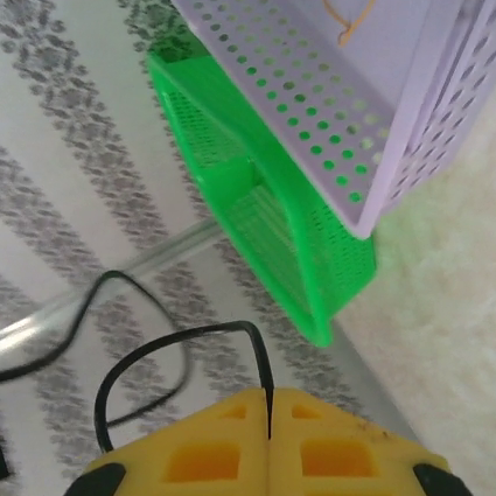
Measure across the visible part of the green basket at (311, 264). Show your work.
Physical size: about 35.3 cm
Edge pixels: (152, 53), (348, 300)
Size in pixels = sqrt((348 - 152)^2 + (300 - 53)^2) = 315 px
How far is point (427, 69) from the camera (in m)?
0.158
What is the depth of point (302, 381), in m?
0.785
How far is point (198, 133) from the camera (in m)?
0.665
